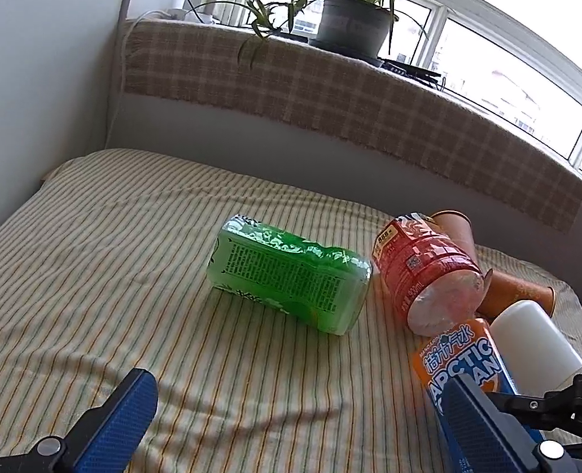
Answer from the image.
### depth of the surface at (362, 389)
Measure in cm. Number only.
23.1

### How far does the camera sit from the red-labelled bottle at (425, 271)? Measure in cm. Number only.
26.8

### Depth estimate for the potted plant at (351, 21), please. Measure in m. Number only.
0.531

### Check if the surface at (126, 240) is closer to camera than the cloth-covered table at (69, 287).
No.

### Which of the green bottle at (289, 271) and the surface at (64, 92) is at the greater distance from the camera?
surface at (64, 92)

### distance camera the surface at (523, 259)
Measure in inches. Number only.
24.8

